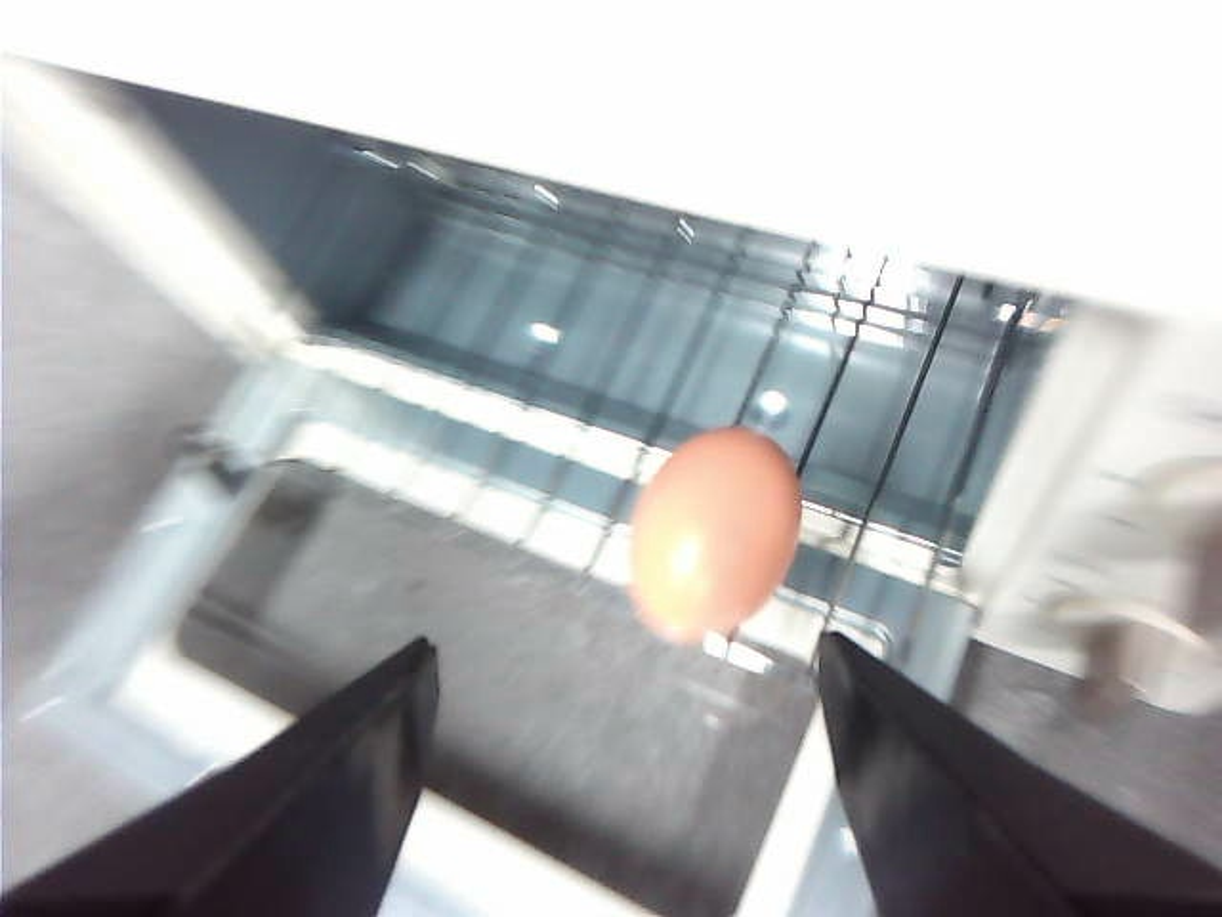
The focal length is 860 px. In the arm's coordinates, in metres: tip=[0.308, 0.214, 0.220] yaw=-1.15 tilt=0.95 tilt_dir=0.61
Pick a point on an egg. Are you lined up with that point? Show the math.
Egg: at (718, 511)
Going straight down, the gripper lands at: (769, 851)
Gap right in the image ≈ 0.002 m
Gap up in the image ≈ 0.073 m
Image right, in the arm's axes = (cos(yaw), sin(yaw)) = (cos(-1.15), sin(-1.15)) = (0.408, -0.913)
Image up, in the arm's axes = (-sin(yaw), cos(yaw)) = (0.913, 0.408)
Move = gap right × image right + gap up × image up = 0.002 × (0.408, -0.913) + 0.073 × (0.913, 0.408) = (0.067, 0.028) m
Goal = tip + move = (0.308, 0.214) + (0.067, 0.028) = (0.375, 0.242) m
Distance to move = √(0.067² + 0.028²) = 0.073 m
Lined up (within 0.02 m)? 0.073 ≥ 0.02, so no
